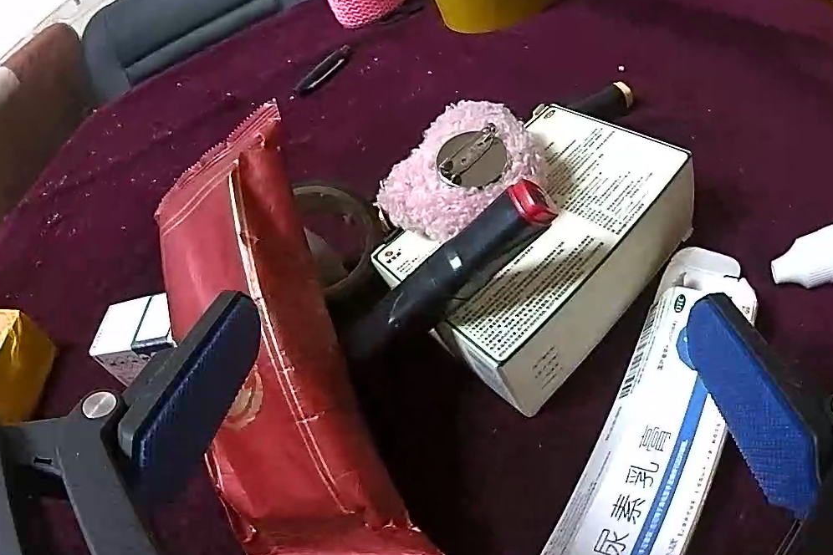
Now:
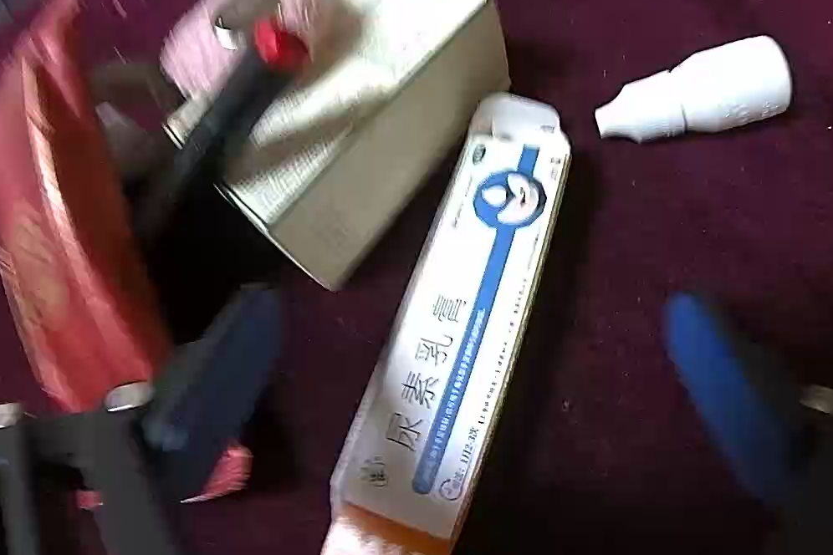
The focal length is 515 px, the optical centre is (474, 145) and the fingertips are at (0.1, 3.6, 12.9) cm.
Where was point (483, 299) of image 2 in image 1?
[685, 431]
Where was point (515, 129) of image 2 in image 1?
[705, 279]
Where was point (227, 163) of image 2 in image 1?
[457, 305]
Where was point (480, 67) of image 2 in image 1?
[677, 220]
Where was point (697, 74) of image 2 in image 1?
out of view
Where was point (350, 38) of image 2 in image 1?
[563, 188]
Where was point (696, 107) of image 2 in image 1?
out of view
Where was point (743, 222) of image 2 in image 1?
out of view
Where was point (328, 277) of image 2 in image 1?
[530, 406]
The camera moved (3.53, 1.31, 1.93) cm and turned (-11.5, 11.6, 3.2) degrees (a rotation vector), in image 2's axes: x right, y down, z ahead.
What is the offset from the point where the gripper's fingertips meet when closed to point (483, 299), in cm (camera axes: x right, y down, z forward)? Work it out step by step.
In image 1: (685, 431)
Lens distortion: too large to triangulate
Depth ≈ 12.5 cm
Right of the camera = (x − centre x) × depth ÷ focal length = (483 − 474) × 12.5 ÷ 515 = 0.2 cm
Down from the camera = (y − centre y) × depth ÷ focal length = (299 − 145) × 12.5 ÷ 515 = 3.7 cm
From the fingertips = (right, down, depth) − fingertips = (0.2, 3.7, 12.5) − (0.1, 3.6, 12.9) = (0.1, 0.1, -0.4) cm
Is that point where the fingertips would close? yes
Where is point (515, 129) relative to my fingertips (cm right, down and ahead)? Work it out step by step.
In image 1: (705, 279)
Lens distortion: too large to triangulate
Depth ≈ 15.7 cm
Right of the camera = (x − centre x) × depth ÷ focal length = (515 − 474) × 15.7 ÷ 515 = 1.2 cm
Down from the camera = (y − centre y) × depth ÷ focal length = (129 − 145) × 15.7 ÷ 515 = -0.5 cm
From the fingertips = (right, down, depth) − fingertips = (1.2, -0.5, 15.7) − (0.1, 3.6, 12.9) = (1.1, -4.1, 2.8) cm
Is that point where the fingertips would close? no
